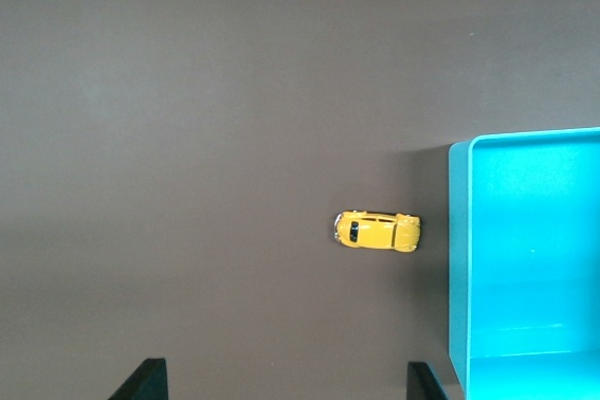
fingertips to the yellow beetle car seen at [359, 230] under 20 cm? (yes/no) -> No
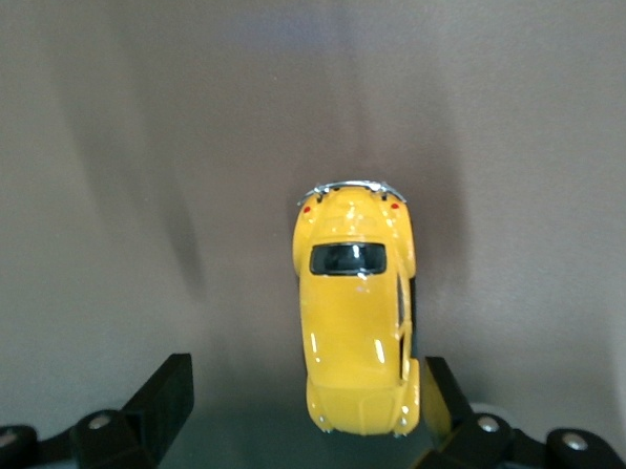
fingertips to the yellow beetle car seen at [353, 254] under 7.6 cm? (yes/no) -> Yes
